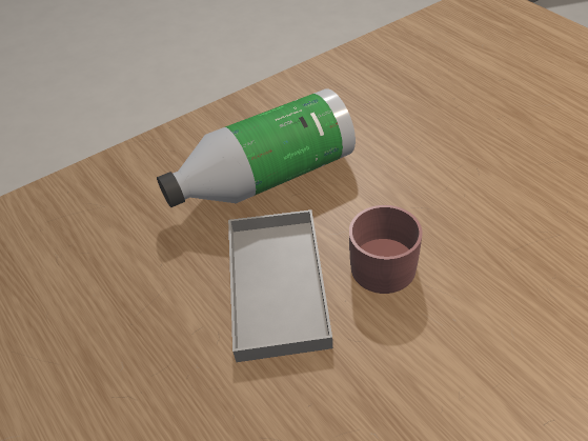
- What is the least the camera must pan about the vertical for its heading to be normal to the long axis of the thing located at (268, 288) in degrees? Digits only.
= 85
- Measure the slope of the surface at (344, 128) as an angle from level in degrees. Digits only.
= 63
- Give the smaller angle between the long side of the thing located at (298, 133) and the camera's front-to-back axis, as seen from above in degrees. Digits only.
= 65
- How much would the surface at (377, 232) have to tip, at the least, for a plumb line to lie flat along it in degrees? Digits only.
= 2
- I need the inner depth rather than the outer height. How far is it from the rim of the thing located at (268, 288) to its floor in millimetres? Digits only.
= 15
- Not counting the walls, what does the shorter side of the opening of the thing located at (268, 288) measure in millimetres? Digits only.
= 72
